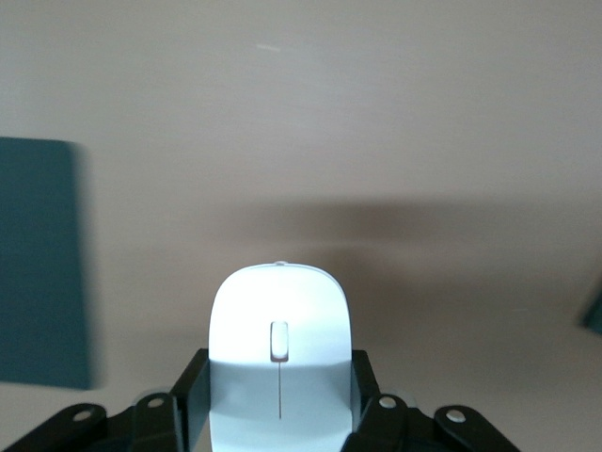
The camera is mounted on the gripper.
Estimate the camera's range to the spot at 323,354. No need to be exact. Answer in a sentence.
The depth is 6 inches.
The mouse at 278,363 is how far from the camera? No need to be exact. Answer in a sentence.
The depth is 6 inches.
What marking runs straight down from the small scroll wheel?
A thin dark line
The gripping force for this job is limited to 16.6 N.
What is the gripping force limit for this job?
The gripping force limit is 16.6 N.
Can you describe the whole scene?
A white computer mouse sits between two black gripper fingers at the bottom of the view. Behind it is a plain pale beige surface with soft shadows. A dark teal flat piece is at the left, and a small part of another dark teal piece shows at the right edge.
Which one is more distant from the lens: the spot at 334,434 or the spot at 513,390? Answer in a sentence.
The spot at 513,390 is deeper.
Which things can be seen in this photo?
White computer mouse, black gripper fingers, dark teal flat pieces, pale surface
